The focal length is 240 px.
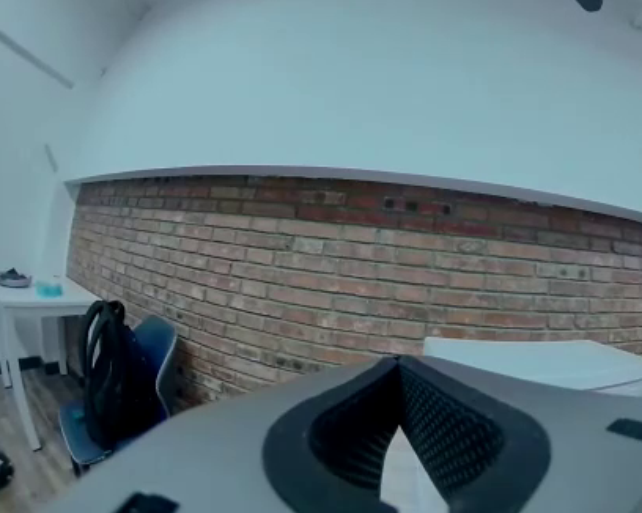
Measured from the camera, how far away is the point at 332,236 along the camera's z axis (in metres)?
0.836

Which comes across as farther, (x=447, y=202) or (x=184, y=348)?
(x=184, y=348)

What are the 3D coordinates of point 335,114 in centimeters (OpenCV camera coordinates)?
(3.0, -47.5, 72.8)

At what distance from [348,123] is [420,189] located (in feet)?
1.097

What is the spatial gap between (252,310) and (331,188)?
538mm

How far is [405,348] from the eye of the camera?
28.41 inches

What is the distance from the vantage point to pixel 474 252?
677 millimetres

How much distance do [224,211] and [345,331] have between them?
679mm

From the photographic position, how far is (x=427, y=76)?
646 mm

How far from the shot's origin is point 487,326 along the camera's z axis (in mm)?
641

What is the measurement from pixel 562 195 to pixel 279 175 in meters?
0.979

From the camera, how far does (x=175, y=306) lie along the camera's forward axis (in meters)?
1.032

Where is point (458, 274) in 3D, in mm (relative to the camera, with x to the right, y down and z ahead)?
(445, 64, 688)

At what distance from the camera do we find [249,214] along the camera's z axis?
95.3cm

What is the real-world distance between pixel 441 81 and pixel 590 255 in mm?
876

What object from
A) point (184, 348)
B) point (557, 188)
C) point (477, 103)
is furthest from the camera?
point (184, 348)

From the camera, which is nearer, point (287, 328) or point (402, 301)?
point (402, 301)

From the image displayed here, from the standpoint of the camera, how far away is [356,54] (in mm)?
735

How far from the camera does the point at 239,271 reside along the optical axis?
93.9cm

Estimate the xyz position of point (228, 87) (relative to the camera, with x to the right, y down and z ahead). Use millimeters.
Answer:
(-424, -692, 888)

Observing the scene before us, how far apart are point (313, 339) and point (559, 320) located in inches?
34.92

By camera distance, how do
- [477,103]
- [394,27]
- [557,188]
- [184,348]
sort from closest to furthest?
[557,188] < [477,103] < [394,27] < [184,348]

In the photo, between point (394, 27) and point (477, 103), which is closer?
point (477, 103)
